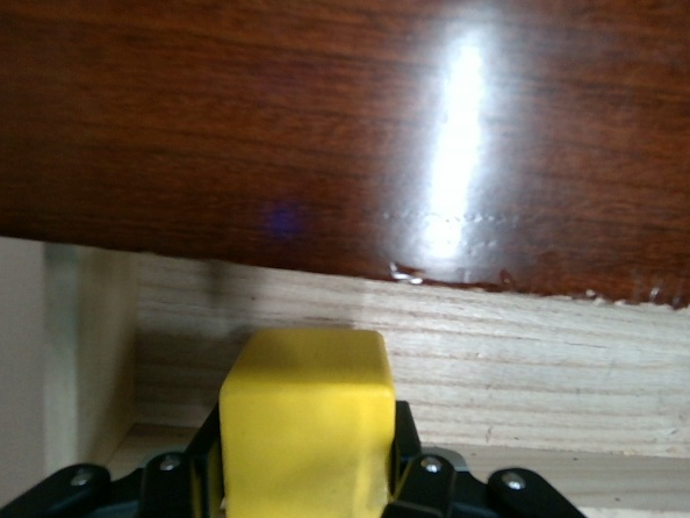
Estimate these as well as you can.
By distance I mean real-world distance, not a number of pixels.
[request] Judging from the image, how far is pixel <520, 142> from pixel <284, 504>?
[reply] 4.6 inches
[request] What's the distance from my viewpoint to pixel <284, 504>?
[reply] 5.1 inches
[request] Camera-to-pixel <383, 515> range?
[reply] 3.5 inches
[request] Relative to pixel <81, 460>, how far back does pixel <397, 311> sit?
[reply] 1.8 inches
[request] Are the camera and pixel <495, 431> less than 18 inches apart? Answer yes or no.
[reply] yes
